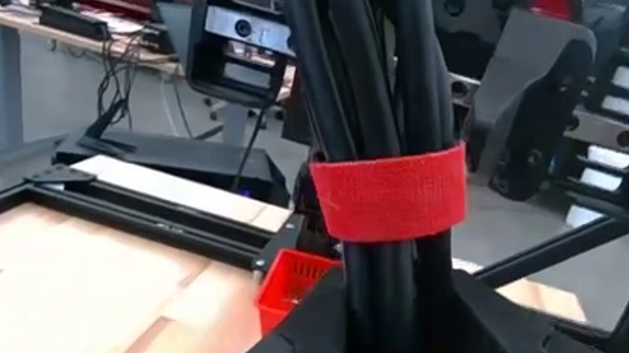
| range to the red strap at pixel column 387, row 194 | 8.0 cm |
| the spot at pixel column 129, row 299 → the red strap at pixel column 387, row 194 length | 47.4 cm |
| the spot at pixel column 81, row 176 depth | 68.5 cm |
| distance from camera to the spot at pixel column 129, row 299 | 49.5 cm |
| Euclidean the spot at pixel column 31, row 297–the spot at pixel column 491, row 12 | 47.8 cm |
